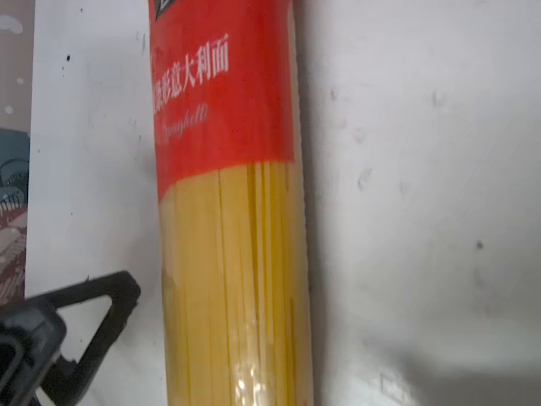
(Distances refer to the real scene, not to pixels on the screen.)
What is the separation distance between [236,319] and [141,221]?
0.133m

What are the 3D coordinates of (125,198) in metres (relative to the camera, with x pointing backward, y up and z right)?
(-0.254, 0.002, -0.091)

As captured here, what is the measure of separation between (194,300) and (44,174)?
350 millimetres

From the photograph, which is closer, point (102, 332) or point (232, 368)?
point (232, 368)

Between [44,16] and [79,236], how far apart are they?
0.748 feet

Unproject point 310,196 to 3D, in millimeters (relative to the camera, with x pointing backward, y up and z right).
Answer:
(-135, 2, 15)

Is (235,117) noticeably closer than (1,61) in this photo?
Yes

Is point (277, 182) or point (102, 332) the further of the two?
point (102, 332)

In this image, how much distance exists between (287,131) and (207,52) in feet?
0.126

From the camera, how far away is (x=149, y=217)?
0.228 meters

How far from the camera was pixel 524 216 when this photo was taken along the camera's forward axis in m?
0.083

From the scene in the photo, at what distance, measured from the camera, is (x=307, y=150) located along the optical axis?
0.137m

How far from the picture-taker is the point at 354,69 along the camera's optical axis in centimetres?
12.1

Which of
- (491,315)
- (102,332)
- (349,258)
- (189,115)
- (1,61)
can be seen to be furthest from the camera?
(1,61)

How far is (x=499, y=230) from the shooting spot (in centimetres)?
8.7

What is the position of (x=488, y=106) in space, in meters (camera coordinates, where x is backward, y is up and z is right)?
(-0.090, 0.022, 0.055)

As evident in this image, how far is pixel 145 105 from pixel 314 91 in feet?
0.430

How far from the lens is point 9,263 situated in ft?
1.744

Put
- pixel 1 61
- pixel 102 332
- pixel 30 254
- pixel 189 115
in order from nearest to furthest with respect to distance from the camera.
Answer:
pixel 189 115 → pixel 102 332 → pixel 30 254 → pixel 1 61

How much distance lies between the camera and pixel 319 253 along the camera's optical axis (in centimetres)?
13.1

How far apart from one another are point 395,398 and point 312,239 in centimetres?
5.7

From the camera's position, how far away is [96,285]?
203 millimetres

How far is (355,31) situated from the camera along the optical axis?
12.1cm
